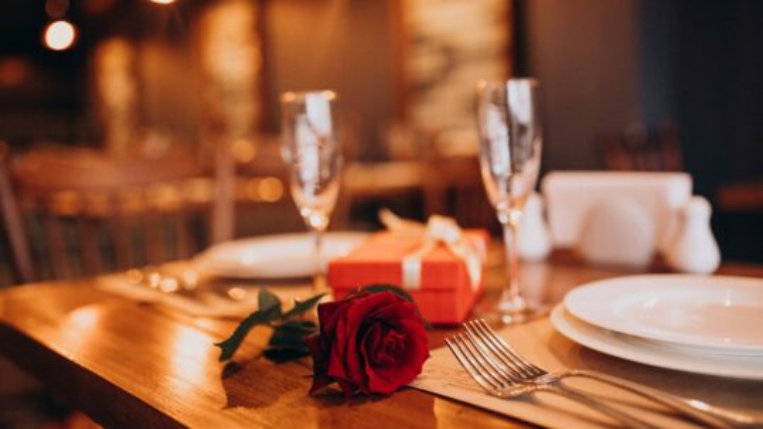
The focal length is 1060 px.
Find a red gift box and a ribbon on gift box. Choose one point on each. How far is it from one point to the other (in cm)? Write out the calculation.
Red gift box: at (433, 273), depth ≈ 95.6 cm
Ribbon on gift box: at (429, 242), depth ≈ 103.6 cm
Gap across the image ≈ 2.6 cm
Depth gap = 103.6 − 95.6 = 8.0 cm
Total distance = √(gap across the image² + depth gap²) = √(2.6² + 8.0²) = 8.4 cm
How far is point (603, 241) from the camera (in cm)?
121.1
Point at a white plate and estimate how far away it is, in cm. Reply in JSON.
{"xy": [275, 255], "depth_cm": 125.6}
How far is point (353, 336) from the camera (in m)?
0.79
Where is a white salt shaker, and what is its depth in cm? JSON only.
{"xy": [694, 239], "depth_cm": 111.6}
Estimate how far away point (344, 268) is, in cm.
96.9
